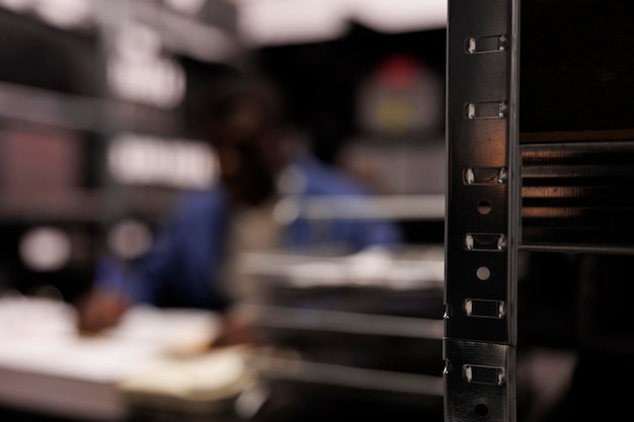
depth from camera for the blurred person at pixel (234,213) About 241.4 centimetres
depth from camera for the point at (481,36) About 112.8 centimetres
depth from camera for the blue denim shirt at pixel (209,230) About 245.9 centimetres
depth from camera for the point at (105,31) About 284.5 centimetres
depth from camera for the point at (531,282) About 132.4 centimetres
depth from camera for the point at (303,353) About 153.8 centimetres
